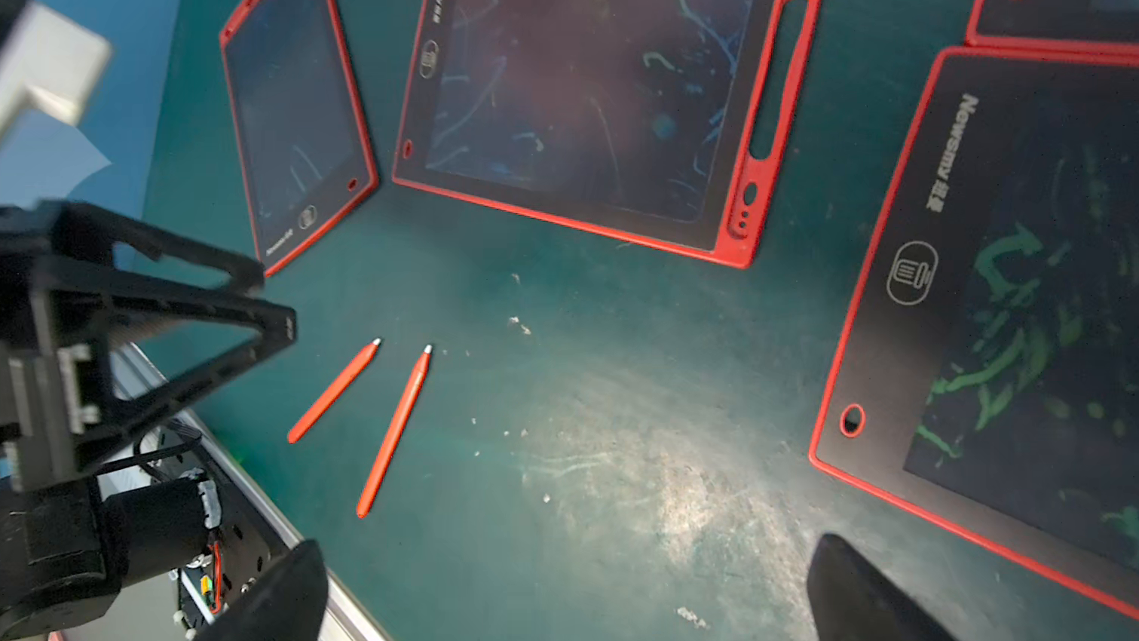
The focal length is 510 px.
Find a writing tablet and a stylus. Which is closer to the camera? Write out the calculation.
Writing tablet: at (301, 133), depth ≈ 38.0 cm
Stylus: at (422, 366), depth ≈ 30.0 cm
Depths: 30.0 < 38.0
Closer: stylus
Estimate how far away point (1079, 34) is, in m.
0.16
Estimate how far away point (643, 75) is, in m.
0.24
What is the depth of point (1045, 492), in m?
0.16
